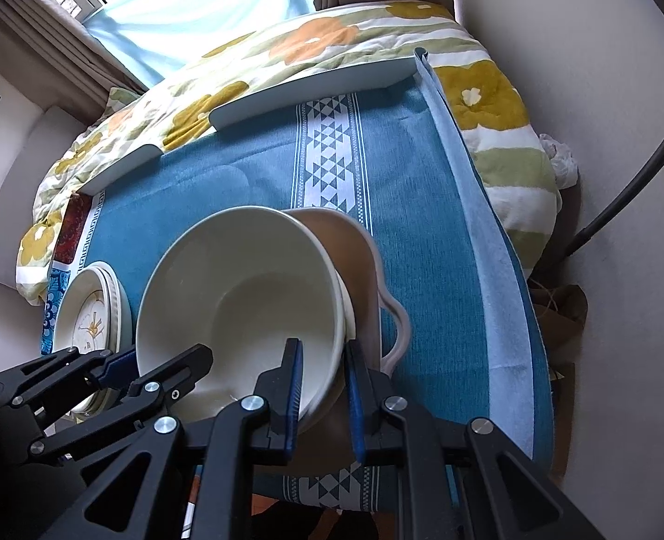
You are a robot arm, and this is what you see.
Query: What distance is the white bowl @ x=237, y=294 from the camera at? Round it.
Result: Approximately 16 centimetres.
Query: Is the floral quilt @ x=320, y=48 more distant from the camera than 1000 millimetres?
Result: No.
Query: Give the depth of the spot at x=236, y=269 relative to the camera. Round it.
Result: The camera is 16 centimetres from the spot at x=236, y=269.
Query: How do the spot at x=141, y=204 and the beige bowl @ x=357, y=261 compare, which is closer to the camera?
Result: Should be the beige bowl @ x=357, y=261.
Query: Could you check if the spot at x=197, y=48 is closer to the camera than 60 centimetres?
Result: No.
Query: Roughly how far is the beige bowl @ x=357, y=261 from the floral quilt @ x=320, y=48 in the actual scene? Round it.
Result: It's about 82 centimetres.
